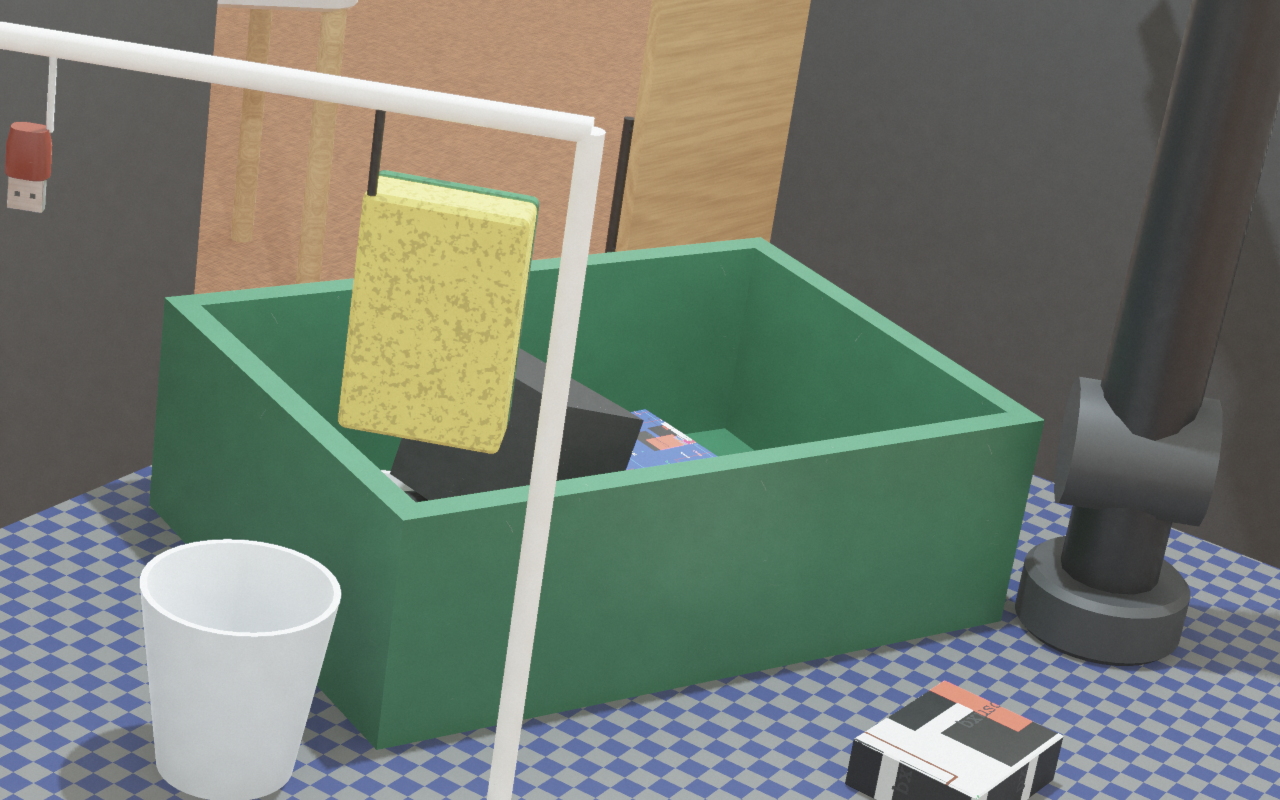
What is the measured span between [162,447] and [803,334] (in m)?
0.374

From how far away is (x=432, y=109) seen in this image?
0.904 m

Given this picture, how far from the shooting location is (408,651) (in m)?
1.265

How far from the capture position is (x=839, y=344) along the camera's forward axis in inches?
61.19

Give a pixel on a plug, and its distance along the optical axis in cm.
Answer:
(28, 166), 92.1 cm

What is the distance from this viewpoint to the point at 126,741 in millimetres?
1257

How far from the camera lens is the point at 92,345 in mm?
1948

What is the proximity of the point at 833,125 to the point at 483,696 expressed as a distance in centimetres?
83.9

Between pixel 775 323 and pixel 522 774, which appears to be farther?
pixel 775 323

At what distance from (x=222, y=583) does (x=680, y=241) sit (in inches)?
56.00

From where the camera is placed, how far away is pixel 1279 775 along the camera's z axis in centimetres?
137.5

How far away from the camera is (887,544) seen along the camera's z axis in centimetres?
141.1

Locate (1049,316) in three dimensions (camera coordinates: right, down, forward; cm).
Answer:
(29.4, -6.0, 198.1)

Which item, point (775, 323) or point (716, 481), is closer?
point (716, 481)

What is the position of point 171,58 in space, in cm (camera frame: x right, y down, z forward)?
(-15.4, -11.2, 90.6)

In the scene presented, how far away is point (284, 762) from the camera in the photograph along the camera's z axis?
48.43 inches

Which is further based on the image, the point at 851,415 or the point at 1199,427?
the point at 851,415

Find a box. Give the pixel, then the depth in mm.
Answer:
[953, 751], 1300 mm

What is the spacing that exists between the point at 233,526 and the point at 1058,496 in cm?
42.9
